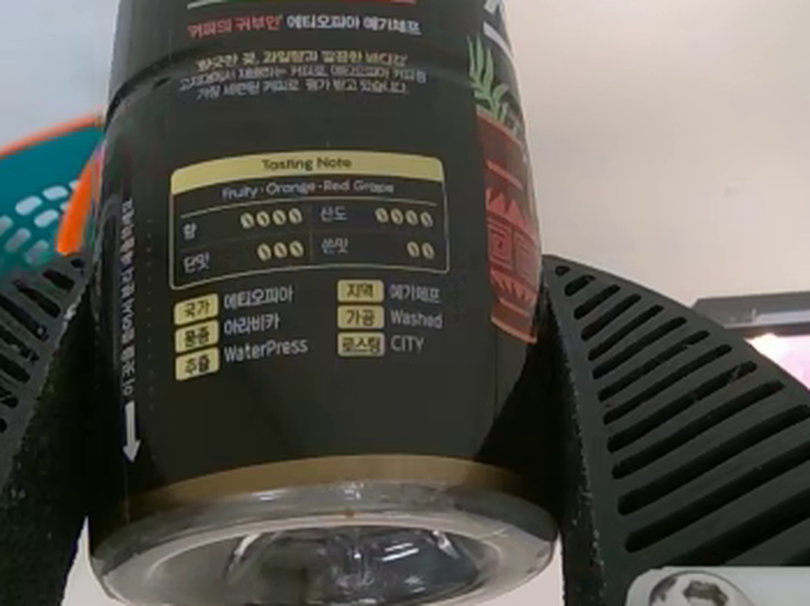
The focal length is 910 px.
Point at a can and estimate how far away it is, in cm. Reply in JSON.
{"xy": [315, 271], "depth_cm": 9.7}
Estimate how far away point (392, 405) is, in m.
0.093
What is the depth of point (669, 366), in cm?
9.5
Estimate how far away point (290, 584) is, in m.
0.114
